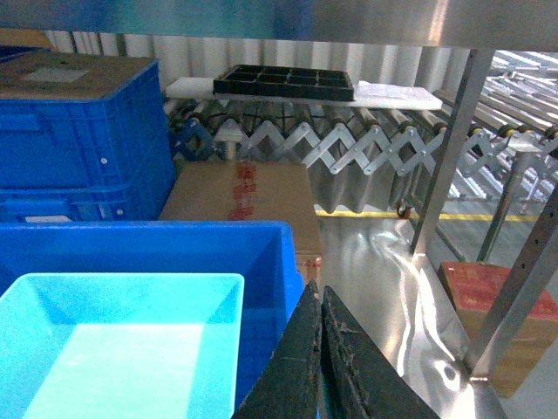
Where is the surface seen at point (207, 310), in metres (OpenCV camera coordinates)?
(-0.117, 0.143, 0.533)

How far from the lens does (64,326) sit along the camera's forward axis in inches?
21.23

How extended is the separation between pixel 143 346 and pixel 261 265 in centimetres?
21.1

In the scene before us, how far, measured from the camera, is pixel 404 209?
5.947 ft

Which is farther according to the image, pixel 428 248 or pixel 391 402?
pixel 428 248

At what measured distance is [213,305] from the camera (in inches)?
20.82

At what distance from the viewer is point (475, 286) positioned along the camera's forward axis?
0.998m

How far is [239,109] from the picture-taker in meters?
1.163

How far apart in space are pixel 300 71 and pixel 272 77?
162 millimetres

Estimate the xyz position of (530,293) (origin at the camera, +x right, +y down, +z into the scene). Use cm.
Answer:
(41.6, 13.1, 58.8)

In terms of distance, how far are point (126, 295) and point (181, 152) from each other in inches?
27.51

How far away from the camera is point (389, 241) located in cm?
104.8

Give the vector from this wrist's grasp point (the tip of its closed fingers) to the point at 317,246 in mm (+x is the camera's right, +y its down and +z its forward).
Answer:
(64, 43, 664)

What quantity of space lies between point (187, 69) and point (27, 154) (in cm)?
112.3

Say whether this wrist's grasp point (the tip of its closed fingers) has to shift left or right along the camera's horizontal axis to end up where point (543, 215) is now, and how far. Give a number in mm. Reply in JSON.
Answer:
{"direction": "right", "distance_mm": 392}

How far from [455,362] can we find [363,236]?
431 millimetres

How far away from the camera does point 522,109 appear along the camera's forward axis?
1.287 metres

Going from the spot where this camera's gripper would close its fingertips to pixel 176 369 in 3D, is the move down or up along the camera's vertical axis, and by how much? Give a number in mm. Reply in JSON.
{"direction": "down", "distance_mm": 192}

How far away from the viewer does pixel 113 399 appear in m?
0.456

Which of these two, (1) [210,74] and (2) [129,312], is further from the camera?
(1) [210,74]

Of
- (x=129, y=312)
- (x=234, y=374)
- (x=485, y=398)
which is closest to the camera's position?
(x=234, y=374)

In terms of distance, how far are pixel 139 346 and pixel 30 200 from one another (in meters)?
0.349

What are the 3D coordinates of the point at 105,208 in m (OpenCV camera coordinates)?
(-0.336, -0.015, 0.660)

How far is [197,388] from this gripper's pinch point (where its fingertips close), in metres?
0.440

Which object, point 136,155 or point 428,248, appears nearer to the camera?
point 136,155

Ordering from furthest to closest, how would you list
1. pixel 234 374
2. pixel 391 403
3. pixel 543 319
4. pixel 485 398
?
pixel 543 319
pixel 485 398
pixel 234 374
pixel 391 403

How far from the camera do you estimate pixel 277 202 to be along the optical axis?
900 mm
